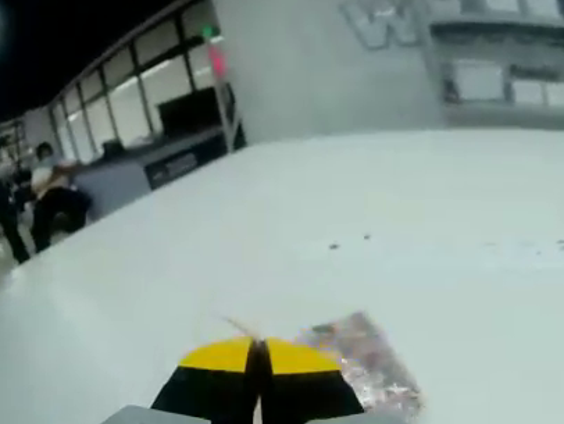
**Question:** What's the camera depth reading for the point at (78, 263)? Tell me briefly.
**Answer:** 34.6 cm or so.

**Question:** How far away from the viewer does the point at (271, 72) sit? Answer in a sentence.
**Answer:** The camera is 232.2 cm from the point at (271, 72).

**Question:** Tell me the distance from the viewpoint to the point at (379, 246). Tell me briefly.
**Answer:** Roughly 26.7 cm.

**Question:** If I'm looking through this camera, how far away is the point at (406, 11)? Answer in a sentence.
**Answer:** I'd estimate 181.9 cm.

**Question:** How much more distant than the point at (82, 370) is the point at (500, 138)? Tell me briefly.
**Answer:** Estimated 38.8 cm.

**Question:** Tell me the distance between the point at (78, 263) and the point at (406, 11). Tell me briefly.
**Answer:** Around 259.0 cm, point to point.

**Question:** Estimate depth: the point at (259, 296). Answer in a sentence.
**Answer:** The camera is 23.4 cm from the point at (259, 296).

